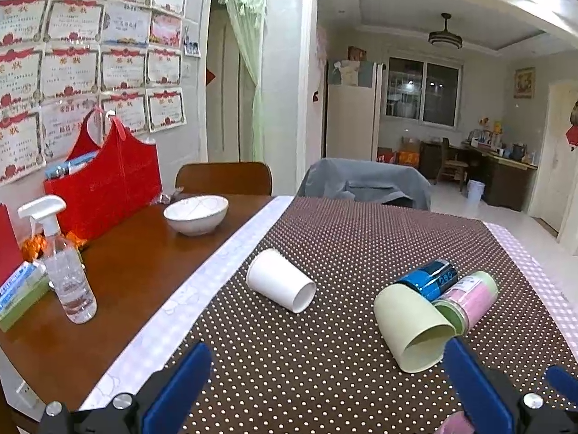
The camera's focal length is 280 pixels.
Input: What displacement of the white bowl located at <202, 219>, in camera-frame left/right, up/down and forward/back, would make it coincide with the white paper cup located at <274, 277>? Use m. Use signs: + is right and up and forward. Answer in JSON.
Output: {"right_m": 0.206, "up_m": -0.117, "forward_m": -0.198}
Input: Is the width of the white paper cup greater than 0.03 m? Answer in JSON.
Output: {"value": true}
